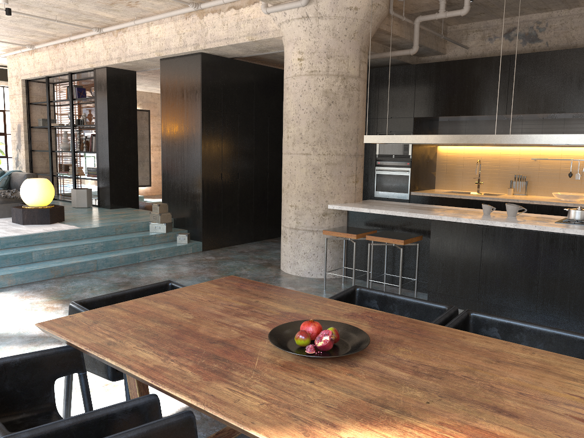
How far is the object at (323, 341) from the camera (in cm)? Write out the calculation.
Endpoints: (324, 329), (324, 351)
Actual span ≈ 9.1 cm
Apparent span = 351 − 329 = 22 px
Focal length ≈ 510 px
Distance = focal length × actual span / apparent span = 510 × 9.1 / 22 = 211.0 cm
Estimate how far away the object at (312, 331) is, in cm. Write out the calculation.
Endpoints: (303, 321), (317, 336)
Actual span ≈ 8.4 cm
Apparent span = √((317 − 303)² + (336 − 321)²) = 21 px
Distance = focal length × actual span / apparent span = 510 × 8.4 / 21 = 204.0 cm
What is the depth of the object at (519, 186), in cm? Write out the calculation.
Endpoints: (518, 174), (518, 194)
Actual span ≈ 31.5 cm
Apparent span = 194 − 174 = 20 px
Distance = focal length × actual span / apparent span = 510 × 31.5 / 20 = 803.2 cm
